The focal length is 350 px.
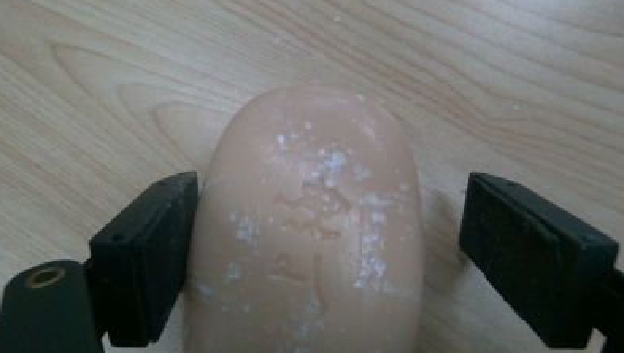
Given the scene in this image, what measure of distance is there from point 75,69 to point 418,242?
0.126 metres

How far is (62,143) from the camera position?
4.35 inches

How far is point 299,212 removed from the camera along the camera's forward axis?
0.258ft

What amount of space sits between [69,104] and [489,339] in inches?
5.97

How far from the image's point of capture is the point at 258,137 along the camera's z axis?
0.275 feet

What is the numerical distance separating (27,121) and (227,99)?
2.65 inches

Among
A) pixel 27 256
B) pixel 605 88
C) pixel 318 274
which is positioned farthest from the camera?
pixel 605 88

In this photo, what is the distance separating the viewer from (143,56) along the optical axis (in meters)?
0.120

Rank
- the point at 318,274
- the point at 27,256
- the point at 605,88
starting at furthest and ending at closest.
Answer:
1. the point at 605,88
2. the point at 27,256
3. the point at 318,274

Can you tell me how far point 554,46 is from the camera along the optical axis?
0.126 m

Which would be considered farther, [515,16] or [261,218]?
[515,16]

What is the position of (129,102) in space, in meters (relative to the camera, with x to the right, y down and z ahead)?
(-0.062, -0.025, 0.115)

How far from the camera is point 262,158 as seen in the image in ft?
0.273

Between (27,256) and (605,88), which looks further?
(605,88)

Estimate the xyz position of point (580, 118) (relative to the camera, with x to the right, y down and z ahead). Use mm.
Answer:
(91, -20, 118)

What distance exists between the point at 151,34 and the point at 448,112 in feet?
0.357

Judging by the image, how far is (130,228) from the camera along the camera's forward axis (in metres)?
0.062

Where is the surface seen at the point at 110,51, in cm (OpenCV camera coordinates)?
(-7.2, -4.5, 12.0)

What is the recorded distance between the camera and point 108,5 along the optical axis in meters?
0.126

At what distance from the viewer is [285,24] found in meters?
0.125

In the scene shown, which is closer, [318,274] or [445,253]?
[318,274]

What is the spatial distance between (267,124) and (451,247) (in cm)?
6.7

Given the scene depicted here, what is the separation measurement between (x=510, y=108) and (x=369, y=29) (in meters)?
0.057
